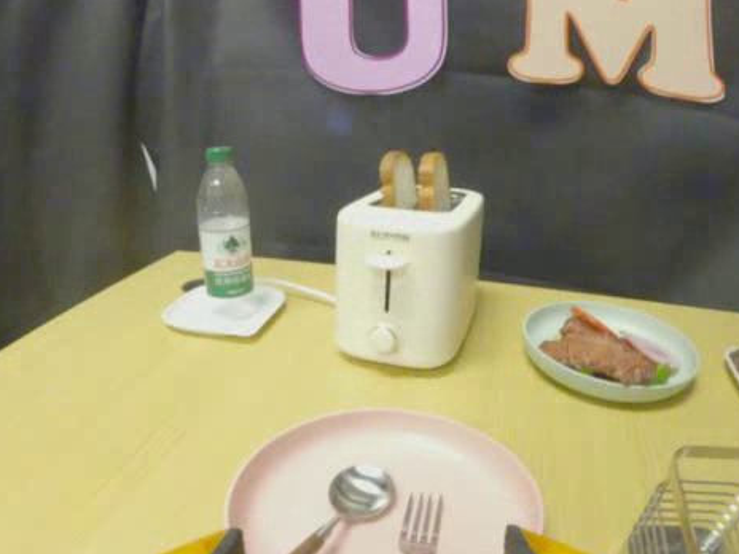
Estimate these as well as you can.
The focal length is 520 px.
To pick up the cream toaster, how wide is it across, in cm? Reply in plain English. Somewhere near 13.4 cm.
Please compute the straight-line distance between the cream toaster seen at (x=410, y=252) and the spoon seen at (x=359, y=491). In cm, please. Reply in plain English. It's about 24.0 cm.
Depth reading at the spoon seen at (x=359, y=491), in cm? Reply in plain English. Roughly 34.9 cm.
